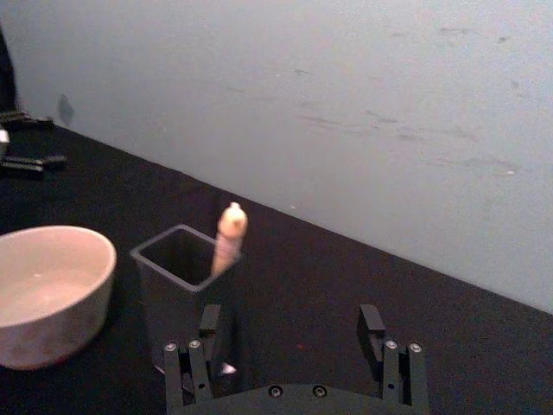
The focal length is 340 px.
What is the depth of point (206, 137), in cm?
59.9
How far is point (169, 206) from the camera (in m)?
0.54
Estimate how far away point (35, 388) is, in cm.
26.9
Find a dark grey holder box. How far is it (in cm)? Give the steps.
Location: (174, 261)
Opposite edges: (144, 308), (232, 290)
Size in pixels = sqrt((232 - 144)^2 + (308 - 290)^2) = 90 px
True size ≈ 6.9 cm
Distance = focal length * true size / size in pixels = 340 * 6.9 / 90 = 26.1 cm
